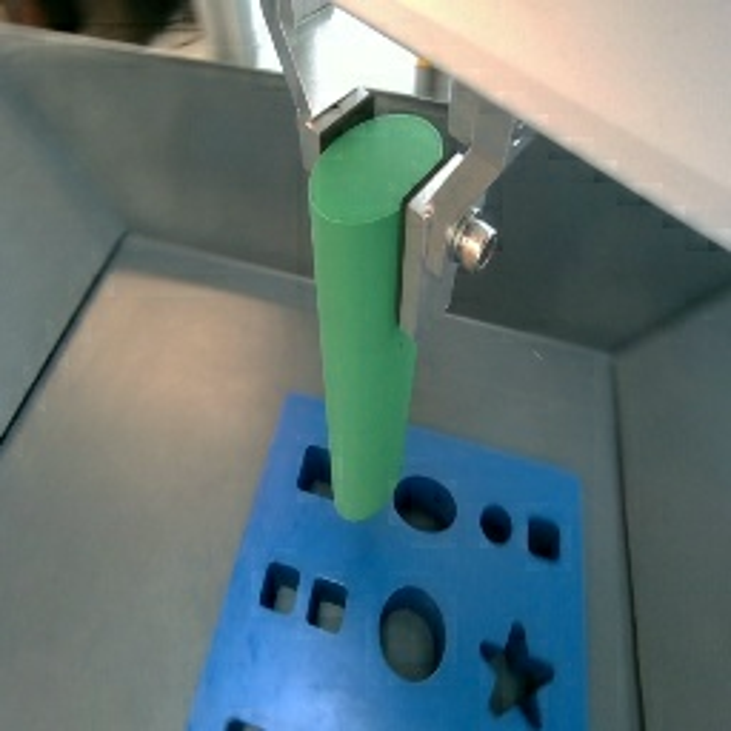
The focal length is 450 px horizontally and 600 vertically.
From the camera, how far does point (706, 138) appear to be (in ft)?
0.203

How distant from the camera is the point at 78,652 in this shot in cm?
32.2

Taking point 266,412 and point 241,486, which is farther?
point 266,412

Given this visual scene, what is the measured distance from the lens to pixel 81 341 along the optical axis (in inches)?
17.51

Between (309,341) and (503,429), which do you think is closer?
(503,429)

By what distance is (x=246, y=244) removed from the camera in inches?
18.85

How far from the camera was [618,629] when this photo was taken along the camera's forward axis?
1.083 feet

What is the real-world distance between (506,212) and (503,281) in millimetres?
53

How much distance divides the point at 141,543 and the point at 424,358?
0.277 metres

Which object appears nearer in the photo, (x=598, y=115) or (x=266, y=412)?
(x=598, y=115)

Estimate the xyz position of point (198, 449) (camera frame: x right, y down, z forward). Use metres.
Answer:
(-0.141, 0.056, 0.394)

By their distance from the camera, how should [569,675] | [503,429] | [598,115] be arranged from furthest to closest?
[503,429], [569,675], [598,115]

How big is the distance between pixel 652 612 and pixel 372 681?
212mm

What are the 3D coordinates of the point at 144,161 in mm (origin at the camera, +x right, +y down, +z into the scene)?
(-219, -158, 455)

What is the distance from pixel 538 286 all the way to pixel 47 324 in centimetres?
48.2

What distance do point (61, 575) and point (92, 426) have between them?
0.328 ft

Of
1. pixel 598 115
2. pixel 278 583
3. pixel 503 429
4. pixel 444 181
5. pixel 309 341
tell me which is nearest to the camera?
pixel 598 115

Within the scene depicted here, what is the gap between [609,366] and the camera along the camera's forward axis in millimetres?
434

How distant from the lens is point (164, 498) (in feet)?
1.227

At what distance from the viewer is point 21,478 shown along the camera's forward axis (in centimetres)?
38.1

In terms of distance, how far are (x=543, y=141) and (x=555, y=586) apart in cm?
25.7

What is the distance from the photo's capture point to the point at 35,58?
0.420m

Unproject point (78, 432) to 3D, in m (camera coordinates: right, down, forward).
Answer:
(-0.252, 0.046, 0.400)
